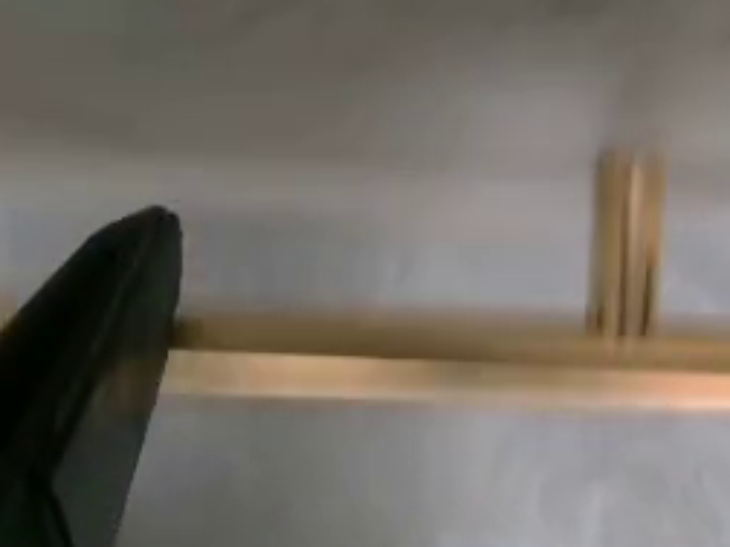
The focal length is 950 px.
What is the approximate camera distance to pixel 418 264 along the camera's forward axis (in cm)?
49.3

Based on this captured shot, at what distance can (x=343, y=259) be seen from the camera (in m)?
0.493

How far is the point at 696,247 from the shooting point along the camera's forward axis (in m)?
0.488

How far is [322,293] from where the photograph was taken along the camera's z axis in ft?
1.609
